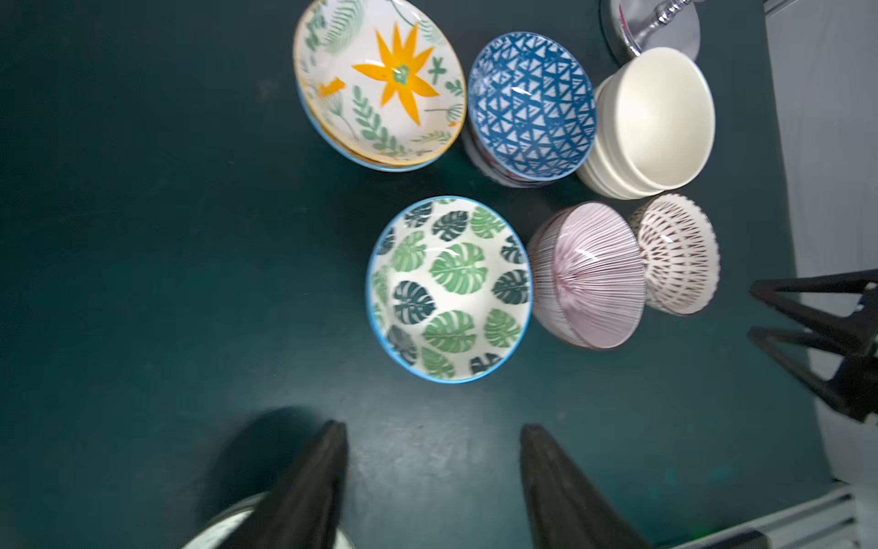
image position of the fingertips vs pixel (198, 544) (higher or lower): higher
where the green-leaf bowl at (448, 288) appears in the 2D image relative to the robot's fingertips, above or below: above
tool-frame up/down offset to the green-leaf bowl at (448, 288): 1.8 in down
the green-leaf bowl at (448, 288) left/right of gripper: right
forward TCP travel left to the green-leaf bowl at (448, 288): 6.5 in
